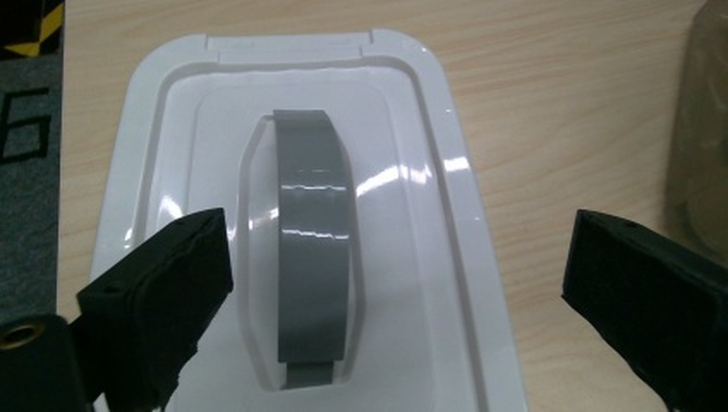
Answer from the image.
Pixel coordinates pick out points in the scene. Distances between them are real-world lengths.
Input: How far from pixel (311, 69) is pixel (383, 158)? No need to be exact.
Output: 0.07 metres.
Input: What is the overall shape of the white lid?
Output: The white lid is rectangular with rounded corners.
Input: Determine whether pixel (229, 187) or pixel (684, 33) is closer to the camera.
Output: Pixel (229, 187).
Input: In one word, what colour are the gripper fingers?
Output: Black
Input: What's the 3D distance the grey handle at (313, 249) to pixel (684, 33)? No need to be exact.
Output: 0.29 metres.
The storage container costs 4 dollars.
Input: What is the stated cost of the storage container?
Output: The stated cost of the storage container is 4 dollars.
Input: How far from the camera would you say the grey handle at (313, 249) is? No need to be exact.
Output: 0.13 metres.
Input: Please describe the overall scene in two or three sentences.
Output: A white plastic lid with a grey handle is positioned over a light wood-patterned surface, between two black gripper fingers. A translucent brownish object is partly visible at the right edge. At the left, a dark floor can be seen with a black marking and a piece of yellow and black striped material.
